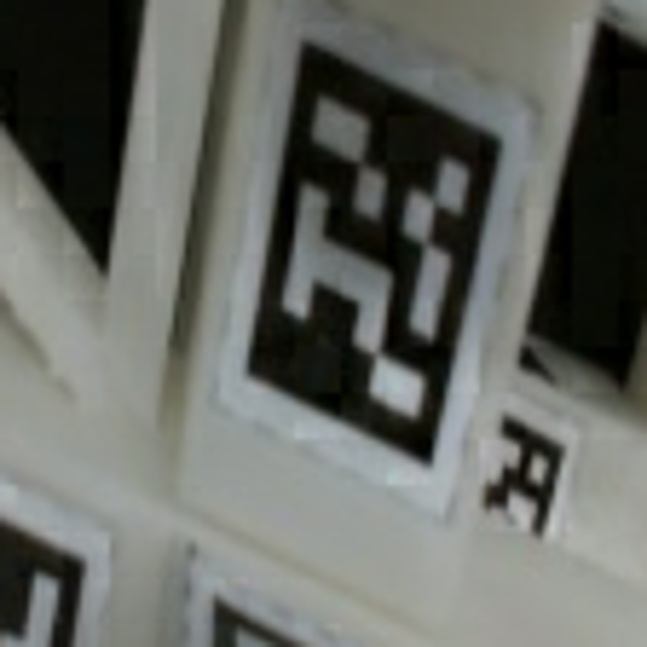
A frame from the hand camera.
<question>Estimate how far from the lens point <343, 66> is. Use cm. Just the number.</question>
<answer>8.8</answer>
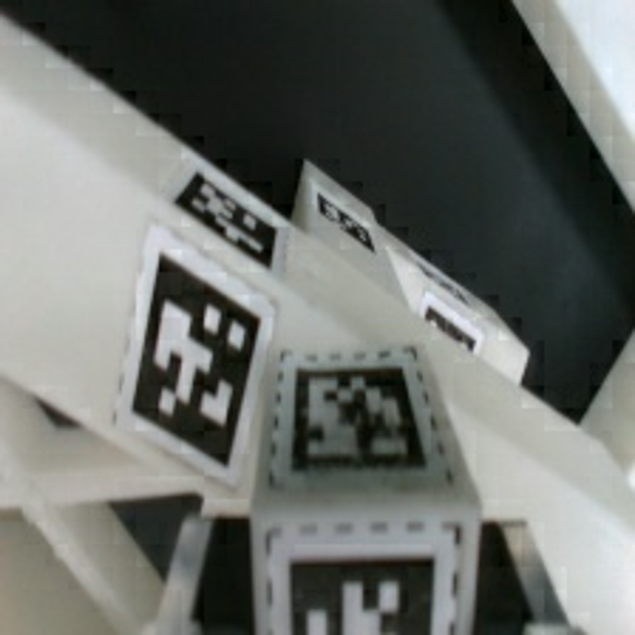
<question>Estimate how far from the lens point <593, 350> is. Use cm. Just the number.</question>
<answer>19.7</answer>
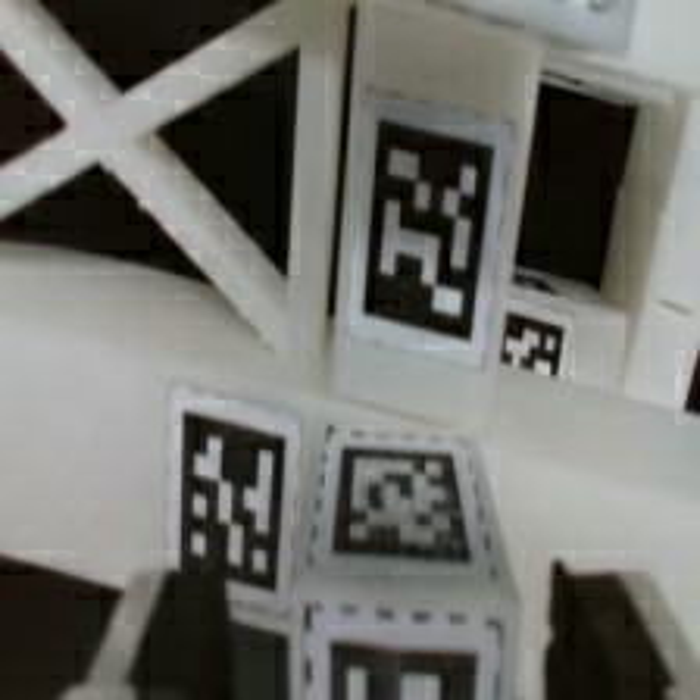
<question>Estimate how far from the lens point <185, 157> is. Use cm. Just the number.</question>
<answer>18.6</answer>
